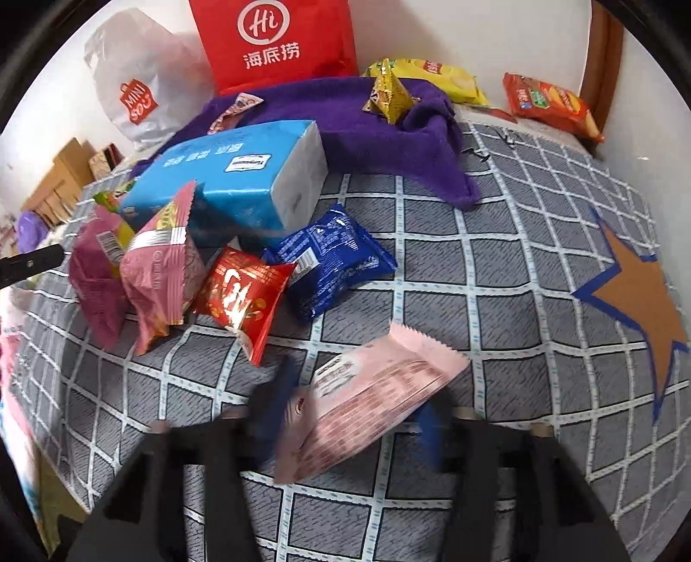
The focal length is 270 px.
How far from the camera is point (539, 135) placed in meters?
0.249

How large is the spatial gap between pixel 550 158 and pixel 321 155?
25.3 centimetres

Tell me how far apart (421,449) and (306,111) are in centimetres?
37.3

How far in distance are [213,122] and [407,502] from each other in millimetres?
459

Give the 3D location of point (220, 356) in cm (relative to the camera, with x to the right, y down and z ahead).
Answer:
(-7.2, 3.4, 13.0)

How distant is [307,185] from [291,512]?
191 millimetres

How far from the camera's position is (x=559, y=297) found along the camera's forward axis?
0.130 metres

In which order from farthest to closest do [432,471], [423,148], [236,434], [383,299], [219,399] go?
[423,148] > [383,299] > [219,399] > [432,471] > [236,434]

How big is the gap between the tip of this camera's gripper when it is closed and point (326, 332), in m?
0.024

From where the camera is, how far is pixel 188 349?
13.4 centimetres

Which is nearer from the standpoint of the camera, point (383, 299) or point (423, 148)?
point (383, 299)

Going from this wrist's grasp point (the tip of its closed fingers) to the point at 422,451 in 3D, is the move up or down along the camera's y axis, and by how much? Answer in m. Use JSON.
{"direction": "down", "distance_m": 0.033}

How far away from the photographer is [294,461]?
80mm

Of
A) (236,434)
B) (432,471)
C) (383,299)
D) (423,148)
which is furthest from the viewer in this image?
(423,148)

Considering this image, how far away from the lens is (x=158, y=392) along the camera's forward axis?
0.396 ft

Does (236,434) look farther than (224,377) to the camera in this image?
No

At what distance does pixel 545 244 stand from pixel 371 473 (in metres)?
0.182

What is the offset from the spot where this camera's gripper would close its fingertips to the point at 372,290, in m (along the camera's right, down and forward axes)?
(0.010, -0.038, 0.019)

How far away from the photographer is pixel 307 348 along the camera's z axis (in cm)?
13.3

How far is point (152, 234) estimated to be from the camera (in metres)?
0.113

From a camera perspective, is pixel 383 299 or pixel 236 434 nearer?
pixel 236 434

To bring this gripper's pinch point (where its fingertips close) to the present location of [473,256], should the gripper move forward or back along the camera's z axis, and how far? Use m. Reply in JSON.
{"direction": "forward", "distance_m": 0.022}

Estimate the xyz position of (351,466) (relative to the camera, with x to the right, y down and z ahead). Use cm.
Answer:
(0.0, 7.7, 10.1)

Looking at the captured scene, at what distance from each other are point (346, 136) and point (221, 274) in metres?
0.133

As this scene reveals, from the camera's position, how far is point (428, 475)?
0.095m

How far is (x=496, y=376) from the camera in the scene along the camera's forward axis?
113mm

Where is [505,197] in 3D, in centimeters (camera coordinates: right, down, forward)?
(11.8, -7.4, 16.9)
